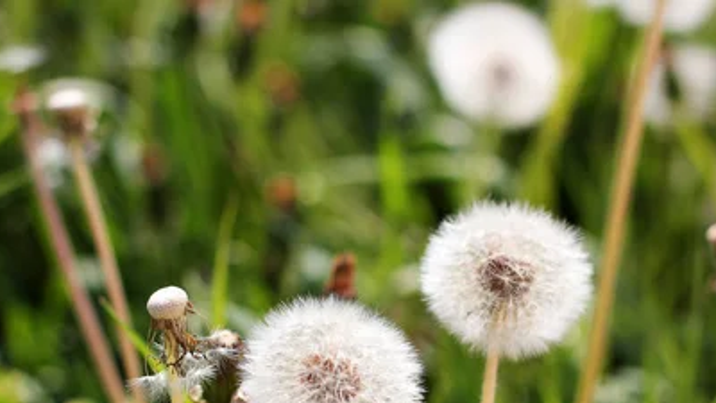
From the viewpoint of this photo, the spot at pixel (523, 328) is 49.4 cm away.
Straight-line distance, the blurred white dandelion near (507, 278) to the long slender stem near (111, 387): 21.0 cm.
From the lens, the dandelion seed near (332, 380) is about 46.7 cm away.
